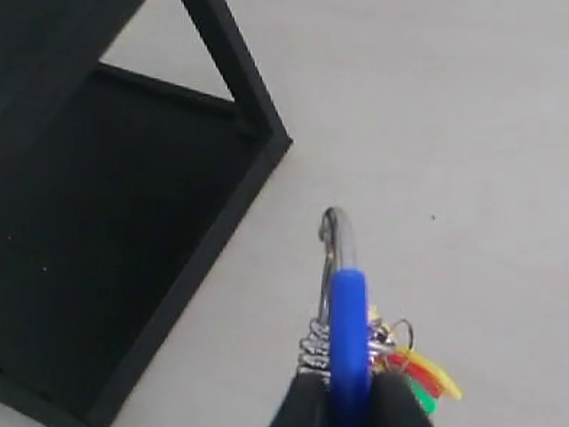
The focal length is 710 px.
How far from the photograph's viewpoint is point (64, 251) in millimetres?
468

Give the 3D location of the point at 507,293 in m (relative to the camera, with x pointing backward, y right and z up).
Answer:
(-0.375, 0.120, -0.043)

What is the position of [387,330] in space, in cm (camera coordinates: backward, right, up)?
(-37.4, 5.5, -6.2)

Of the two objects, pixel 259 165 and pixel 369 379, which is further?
pixel 259 165

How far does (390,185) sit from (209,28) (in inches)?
5.51

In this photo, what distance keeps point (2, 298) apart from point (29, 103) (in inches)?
8.10

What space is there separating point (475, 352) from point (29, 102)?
0.240 meters

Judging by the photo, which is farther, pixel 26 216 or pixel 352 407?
pixel 26 216

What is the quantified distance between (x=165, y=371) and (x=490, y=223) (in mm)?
204

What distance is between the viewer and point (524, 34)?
46.9 centimetres

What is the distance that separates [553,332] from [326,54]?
0.854ft

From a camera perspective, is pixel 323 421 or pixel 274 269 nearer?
pixel 323 421

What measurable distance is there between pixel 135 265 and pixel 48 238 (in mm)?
72

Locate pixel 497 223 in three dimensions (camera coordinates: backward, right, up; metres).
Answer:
(-0.399, 0.122, -0.006)

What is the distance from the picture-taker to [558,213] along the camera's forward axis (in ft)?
1.284

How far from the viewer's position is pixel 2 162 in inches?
11.54

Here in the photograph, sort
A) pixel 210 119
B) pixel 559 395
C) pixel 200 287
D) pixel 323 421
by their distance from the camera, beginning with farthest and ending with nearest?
pixel 210 119 → pixel 200 287 → pixel 559 395 → pixel 323 421

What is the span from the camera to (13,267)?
0.473 meters

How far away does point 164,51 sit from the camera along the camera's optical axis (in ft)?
1.866

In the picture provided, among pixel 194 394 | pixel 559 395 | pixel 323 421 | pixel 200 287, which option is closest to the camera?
pixel 323 421

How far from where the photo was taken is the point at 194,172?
1.542ft

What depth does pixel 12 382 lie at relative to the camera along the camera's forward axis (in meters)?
0.346

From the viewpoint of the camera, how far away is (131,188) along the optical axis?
481 mm
